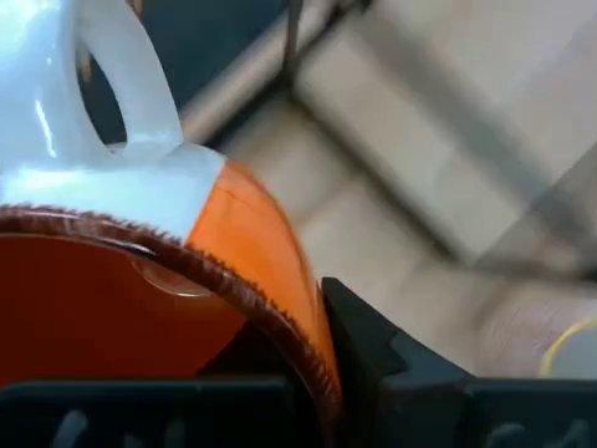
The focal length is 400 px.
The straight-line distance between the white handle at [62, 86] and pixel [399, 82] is 28.6 centimeters.
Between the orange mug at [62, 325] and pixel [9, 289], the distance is 1.7 centimeters.
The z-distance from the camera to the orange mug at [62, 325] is 10.7 centimeters.
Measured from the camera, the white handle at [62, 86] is 6.5 centimeters away.
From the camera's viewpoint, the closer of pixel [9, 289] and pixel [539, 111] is pixel [9, 289].
